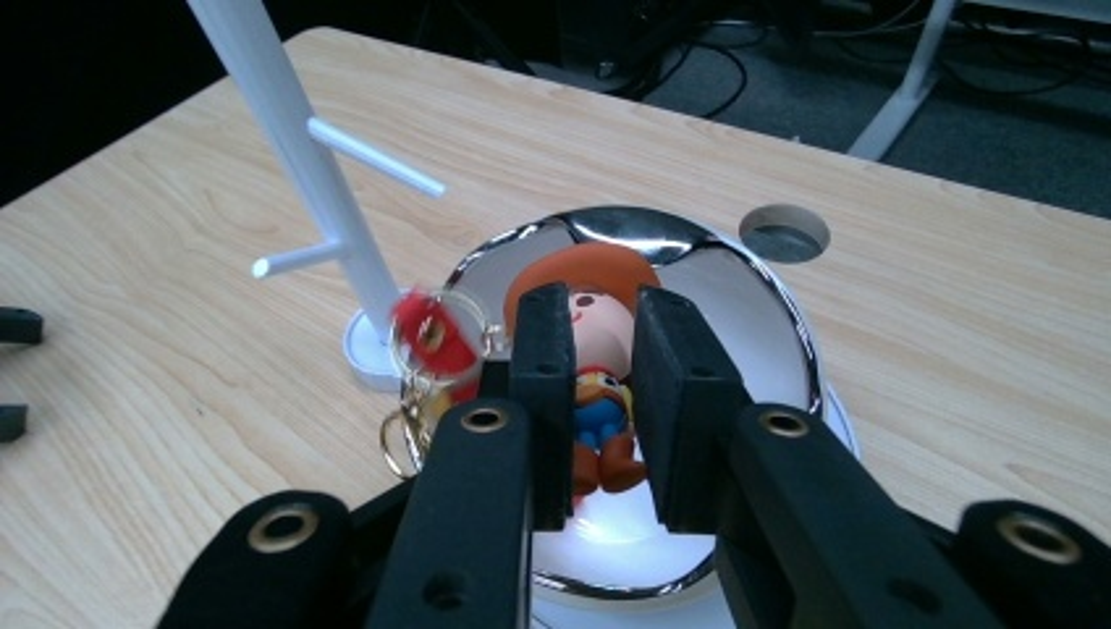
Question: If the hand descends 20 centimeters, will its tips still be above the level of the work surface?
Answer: no

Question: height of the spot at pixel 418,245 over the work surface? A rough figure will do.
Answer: 0 centimeters

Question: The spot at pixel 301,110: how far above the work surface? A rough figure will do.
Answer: 14 centimeters

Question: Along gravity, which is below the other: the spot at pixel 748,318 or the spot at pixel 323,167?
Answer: the spot at pixel 748,318

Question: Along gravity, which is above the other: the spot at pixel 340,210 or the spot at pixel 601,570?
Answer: the spot at pixel 340,210

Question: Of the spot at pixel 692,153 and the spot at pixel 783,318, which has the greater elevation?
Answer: the spot at pixel 783,318

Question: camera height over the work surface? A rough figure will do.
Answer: 24 centimeters

